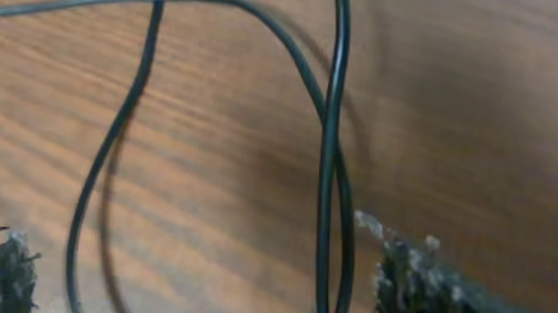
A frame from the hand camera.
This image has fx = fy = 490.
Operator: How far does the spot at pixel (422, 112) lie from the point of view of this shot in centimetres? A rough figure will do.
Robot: 26 centimetres
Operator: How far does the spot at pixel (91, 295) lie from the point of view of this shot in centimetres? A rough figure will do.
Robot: 22 centimetres
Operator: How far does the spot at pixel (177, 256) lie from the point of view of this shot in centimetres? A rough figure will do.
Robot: 23 centimetres
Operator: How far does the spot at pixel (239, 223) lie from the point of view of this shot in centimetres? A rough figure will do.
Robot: 23 centimetres
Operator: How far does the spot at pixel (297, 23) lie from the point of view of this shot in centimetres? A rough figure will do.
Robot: 27 centimetres
